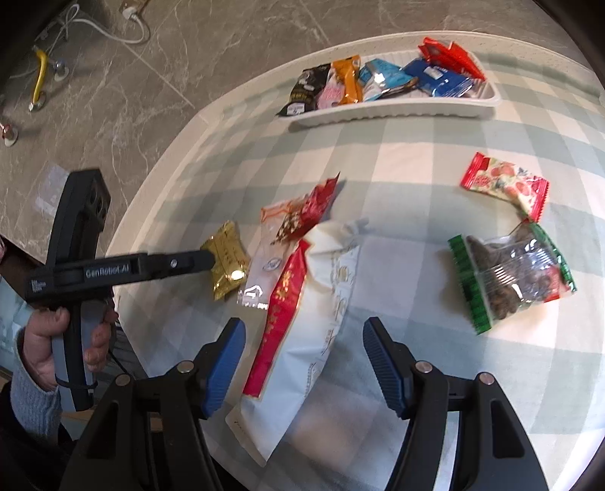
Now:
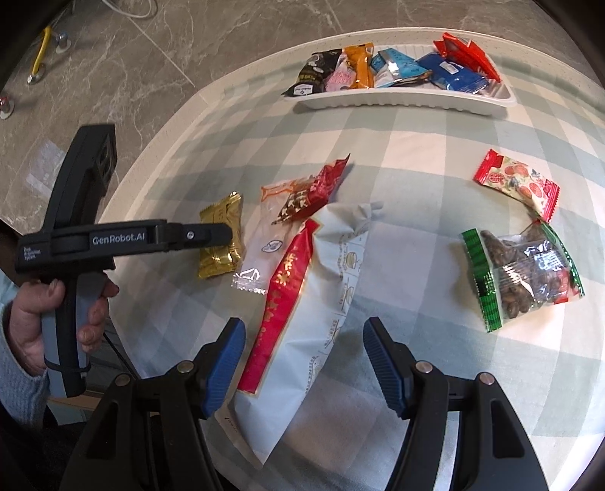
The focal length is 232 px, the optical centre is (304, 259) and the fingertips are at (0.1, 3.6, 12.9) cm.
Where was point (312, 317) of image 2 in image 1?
[309, 328]
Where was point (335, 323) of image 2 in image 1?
[330, 333]
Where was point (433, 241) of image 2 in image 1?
[421, 250]
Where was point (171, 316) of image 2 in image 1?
[185, 333]
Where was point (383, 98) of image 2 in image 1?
[372, 111]
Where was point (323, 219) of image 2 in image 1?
[314, 238]
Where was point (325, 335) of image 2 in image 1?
[321, 343]
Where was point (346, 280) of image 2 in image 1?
[338, 293]
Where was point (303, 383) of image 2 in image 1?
[302, 388]
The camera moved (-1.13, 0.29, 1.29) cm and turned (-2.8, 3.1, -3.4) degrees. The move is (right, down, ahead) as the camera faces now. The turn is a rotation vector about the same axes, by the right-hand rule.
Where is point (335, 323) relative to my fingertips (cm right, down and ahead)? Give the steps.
In image 1: (330, 333)
Lens distortion: small
Without the rotation = (330, 333) rotated by (2.8, -3.1, 3.4) degrees = (313, 321)
Disparity in x = 313 - 335 = -22 px
Pixels from centre = 313 - 304 = 9 px
Depth = (focal length * move right - pixels from centre * move ahead) / disparity = (232 * (-1.13) - 9 * 1.29) / (-22) = (-262.16 - 11.61) / (-22) = -273.77 / (-22) = 12.4 cm
Right of the camera: about 1.8 cm
Down from the camera: about 3.6 cm
Offset = (right, down, depth) - fingertips = (1.8, 3.6, 12.4) - (0.1, 3.6, 12.9) = (1.7, 0.0, -0.5) cm
Between the fingers? yes
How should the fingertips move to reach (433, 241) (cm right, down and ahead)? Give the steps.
In image 1: (421, 250)
Lens distortion: too large to triangulate
Estimated depth: about 13.2 cm
Right of the camera: about 8.3 cm
Down from the camera: about -1.1 cm
Offset = (right, down, depth) - fingertips = (8.3, -1.1, 13.2) - (0.1, 3.6, 12.9) = (8.2, -4.7, 0.3) cm
Between the fingers? no
